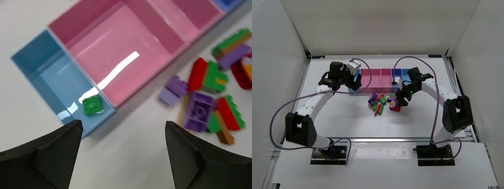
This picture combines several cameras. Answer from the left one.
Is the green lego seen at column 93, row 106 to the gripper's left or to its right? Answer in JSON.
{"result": "left"}
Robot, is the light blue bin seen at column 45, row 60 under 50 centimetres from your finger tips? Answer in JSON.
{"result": true}
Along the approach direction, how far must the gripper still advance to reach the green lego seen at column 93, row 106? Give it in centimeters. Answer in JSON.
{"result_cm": 11.1}
